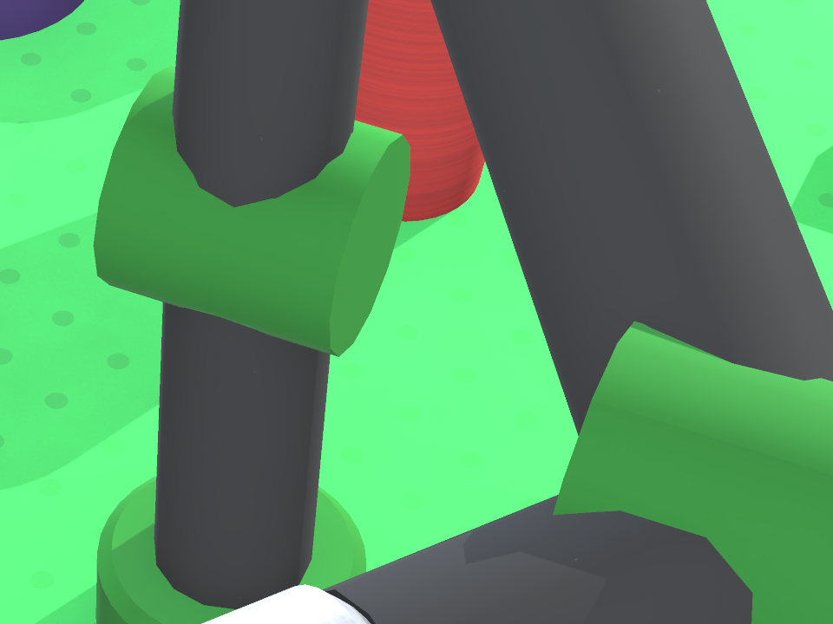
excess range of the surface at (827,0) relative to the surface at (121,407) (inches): 7.0
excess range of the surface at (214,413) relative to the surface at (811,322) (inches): 12.6
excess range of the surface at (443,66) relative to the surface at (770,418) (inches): 20.1
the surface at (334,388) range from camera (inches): 37.6
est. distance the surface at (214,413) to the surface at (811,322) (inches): 13.4
